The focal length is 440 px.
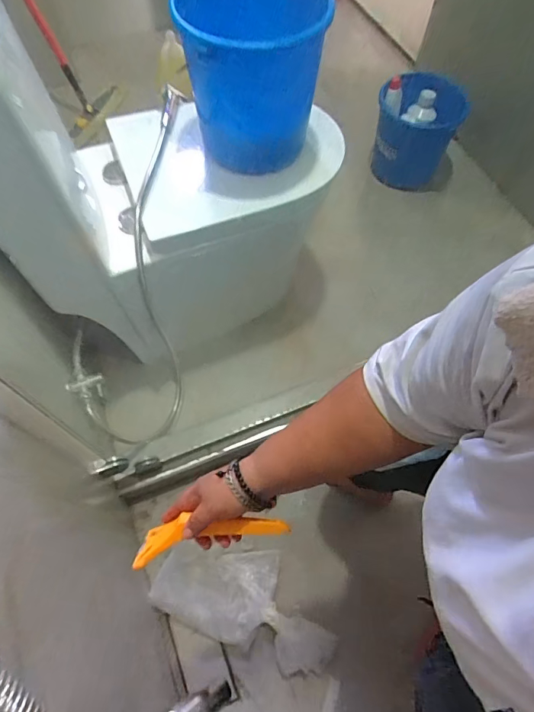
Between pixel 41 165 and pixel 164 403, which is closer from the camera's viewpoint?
pixel 41 165

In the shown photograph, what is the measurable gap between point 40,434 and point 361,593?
2.386ft

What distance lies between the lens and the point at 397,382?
382mm

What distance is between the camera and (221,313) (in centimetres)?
113.2

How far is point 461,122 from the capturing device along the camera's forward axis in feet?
4.200

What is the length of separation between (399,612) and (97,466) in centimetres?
69.3

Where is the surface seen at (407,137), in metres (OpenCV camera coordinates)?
(0.399, -0.619, 1.246)

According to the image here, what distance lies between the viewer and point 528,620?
218mm

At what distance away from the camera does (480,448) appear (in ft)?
0.897

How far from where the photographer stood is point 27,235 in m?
0.695

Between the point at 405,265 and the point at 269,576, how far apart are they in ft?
3.005

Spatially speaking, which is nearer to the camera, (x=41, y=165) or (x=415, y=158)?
(x=41, y=165)

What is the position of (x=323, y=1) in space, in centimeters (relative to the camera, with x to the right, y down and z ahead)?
(7.3, -45.9, 57.0)

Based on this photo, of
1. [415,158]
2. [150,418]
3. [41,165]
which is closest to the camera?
[41,165]

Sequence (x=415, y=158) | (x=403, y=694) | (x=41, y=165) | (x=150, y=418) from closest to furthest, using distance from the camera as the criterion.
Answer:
(x=41, y=165) → (x=403, y=694) → (x=150, y=418) → (x=415, y=158)

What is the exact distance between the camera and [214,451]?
98.4 cm

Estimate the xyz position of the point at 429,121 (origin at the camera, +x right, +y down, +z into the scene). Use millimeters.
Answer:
(460, -665, 1248)

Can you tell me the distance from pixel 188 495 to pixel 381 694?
2.341 feet

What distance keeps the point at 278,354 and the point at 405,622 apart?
70.4 cm

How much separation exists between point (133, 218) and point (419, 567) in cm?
94.7

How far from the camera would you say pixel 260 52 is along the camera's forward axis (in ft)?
2.246

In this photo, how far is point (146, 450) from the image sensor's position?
0.962 meters
